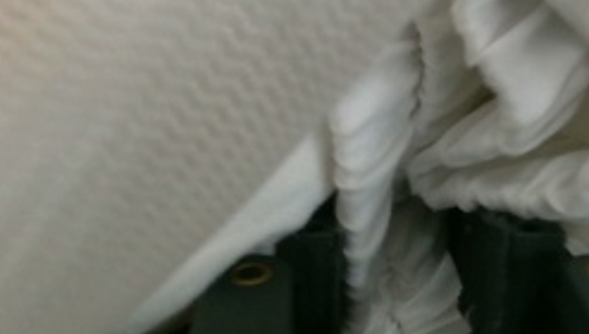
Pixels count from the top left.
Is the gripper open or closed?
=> It looks at least partly open, as its two black jaws are apart.
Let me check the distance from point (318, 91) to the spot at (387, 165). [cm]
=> about 2 cm
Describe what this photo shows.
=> This is a blurry close-up of pale fabric that fills most of the view. The left side is a smooth stretch with a fine wavy texture, while the right side is white, ruffled and gathered into folds. Black gripper parts show along the bottom, one with a small brass-coloured ring.
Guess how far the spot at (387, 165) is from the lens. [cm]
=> about 8 cm
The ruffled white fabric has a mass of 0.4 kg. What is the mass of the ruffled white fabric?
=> 0.4 kg
